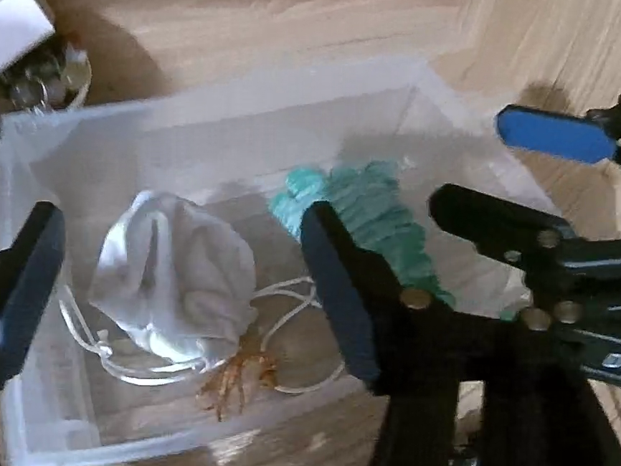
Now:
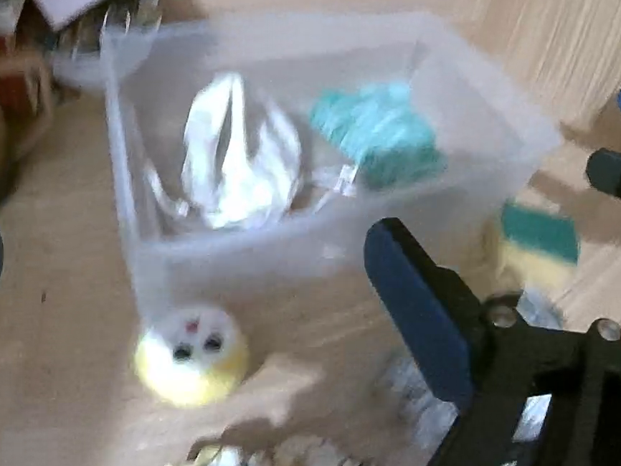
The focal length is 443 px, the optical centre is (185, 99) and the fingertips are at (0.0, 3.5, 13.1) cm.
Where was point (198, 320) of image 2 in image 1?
out of view
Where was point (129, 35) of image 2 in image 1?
[40, 120]
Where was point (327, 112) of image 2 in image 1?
[290, 201]
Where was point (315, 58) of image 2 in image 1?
[277, 127]
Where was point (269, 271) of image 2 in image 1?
[202, 444]
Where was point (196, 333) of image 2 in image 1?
out of view
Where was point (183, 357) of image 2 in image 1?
out of view
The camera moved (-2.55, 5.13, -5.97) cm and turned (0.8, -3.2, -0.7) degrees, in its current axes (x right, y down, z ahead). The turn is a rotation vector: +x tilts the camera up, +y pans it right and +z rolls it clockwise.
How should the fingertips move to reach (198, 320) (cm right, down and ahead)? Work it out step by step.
Same point in image 1: out of view, so can't triangulate
Estimated depth ≈ 16.6 cm
Right of the camera ≈ 0.6 cm
Down from the camera ≈ 9.1 cm
From the fingertips = (right, down, depth) - fingertips = (0.6, 9.1, 16.6) - (0.0, 3.5, 13.1) = (0.6, 5.6, 3.5) cm
Between the fingers? no
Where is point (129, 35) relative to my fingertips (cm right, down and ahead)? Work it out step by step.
Same point in image 1: (40, 120)
Lens distortion: small
Corrected for the turn = (40, 120) rotated by (-0.8, 3.2, 0.7) degrees = (67, 124)
Disparity in y = 124 - 35 = 89 px
Pixels from centre = 124 - 99 = 25 px
Depth = (focal length * move down - pixels from centre * move ahead) / disparity = (443 * 5.13 - 25 * (-5.97)) / 89 = (2272.59 - (-149.25)) / 89 = 2421.84 / 89 = 27.2 cm
Right of the camera = (x - centre x) * depth / focal length = (129 - 185) * 27.2 / 443 = -3.4 cm
Down from the camera = (y - centre y) * depth / focal length = (35 - 99) * 27.2 / 443 = -3.9 cm
From the fingertips = (right, down, depth) - fingertips = (-3.4, -3.9, 27.2) - (0.0, 3.5, 13.1) = (-3.4, -7.4, 14.1) cm
Between the fingers? no
